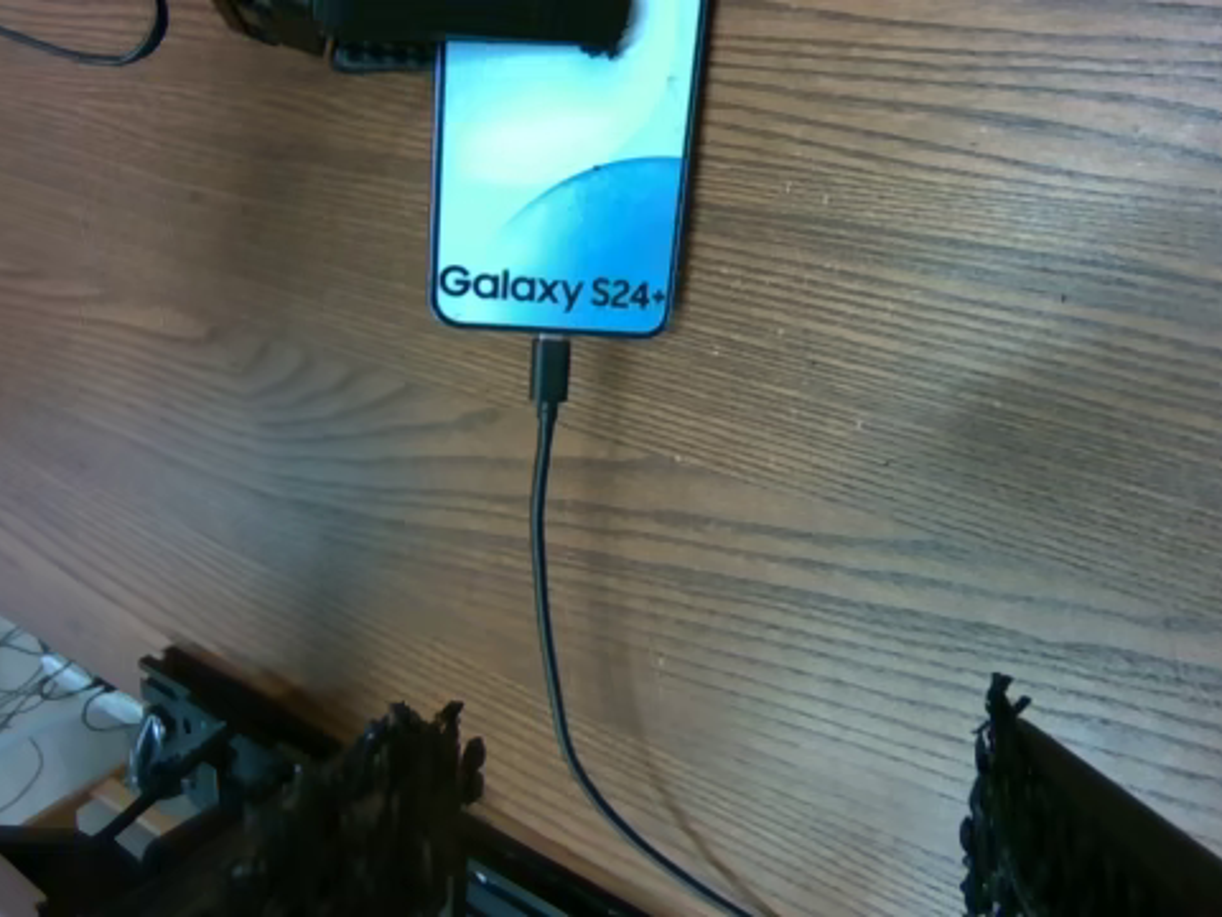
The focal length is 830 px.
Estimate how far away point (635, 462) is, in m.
0.30
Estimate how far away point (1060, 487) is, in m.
0.24
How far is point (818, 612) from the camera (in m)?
0.28
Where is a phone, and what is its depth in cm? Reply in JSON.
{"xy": [563, 123], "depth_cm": 26.4}
